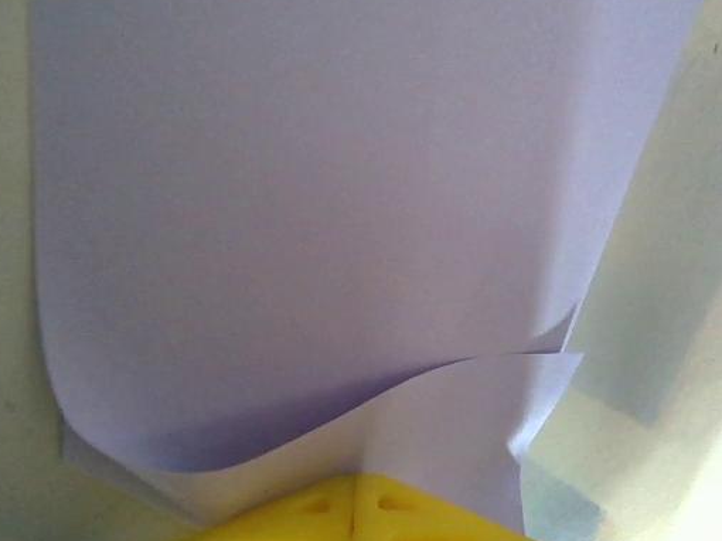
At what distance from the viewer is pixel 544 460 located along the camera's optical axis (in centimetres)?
14.3

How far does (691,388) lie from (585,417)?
8.7cm

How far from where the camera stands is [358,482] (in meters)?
0.085

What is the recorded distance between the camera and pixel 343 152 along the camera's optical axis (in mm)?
66

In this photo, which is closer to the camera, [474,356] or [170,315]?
[170,315]

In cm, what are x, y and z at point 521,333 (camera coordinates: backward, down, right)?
(-10.6, 1.2, 3.0)

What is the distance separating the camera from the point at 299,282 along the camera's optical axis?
0.223 ft

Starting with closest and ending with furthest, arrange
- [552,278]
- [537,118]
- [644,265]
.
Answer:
[537,118] → [552,278] → [644,265]

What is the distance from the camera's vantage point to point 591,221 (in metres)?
0.109

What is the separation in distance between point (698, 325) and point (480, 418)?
0.383 feet

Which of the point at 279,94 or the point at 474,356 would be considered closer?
the point at 279,94

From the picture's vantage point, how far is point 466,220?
0.279 feet

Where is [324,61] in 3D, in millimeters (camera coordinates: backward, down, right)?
(-60, -22, -4)

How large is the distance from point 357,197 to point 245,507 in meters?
0.046

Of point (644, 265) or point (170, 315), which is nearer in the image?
point (170, 315)

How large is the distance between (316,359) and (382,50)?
39mm

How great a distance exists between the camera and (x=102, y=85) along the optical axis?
0.047 m

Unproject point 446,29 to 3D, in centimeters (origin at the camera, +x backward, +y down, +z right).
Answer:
(-6.9, -2.9, 1.0)

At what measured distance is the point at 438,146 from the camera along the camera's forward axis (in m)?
0.075

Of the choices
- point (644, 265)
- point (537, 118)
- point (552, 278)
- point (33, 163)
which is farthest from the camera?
point (644, 265)

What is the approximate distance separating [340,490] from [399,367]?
0.067ft

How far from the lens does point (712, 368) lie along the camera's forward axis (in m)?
0.217
